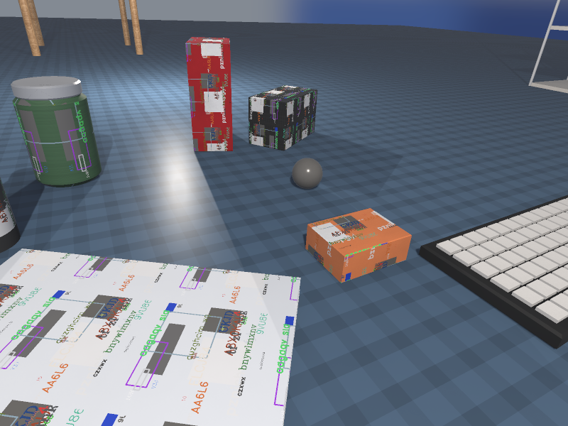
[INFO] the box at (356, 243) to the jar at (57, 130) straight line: 14.2 inches
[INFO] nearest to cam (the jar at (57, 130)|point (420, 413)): point (420, 413)
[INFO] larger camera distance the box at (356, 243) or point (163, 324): the box at (356, 243)
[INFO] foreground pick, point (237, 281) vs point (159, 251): point (237, 281)
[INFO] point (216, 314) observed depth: 10.6 inches
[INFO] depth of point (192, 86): 21.7 inches
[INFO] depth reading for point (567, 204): 17.5 inches
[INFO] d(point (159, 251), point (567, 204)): 18.3 inches
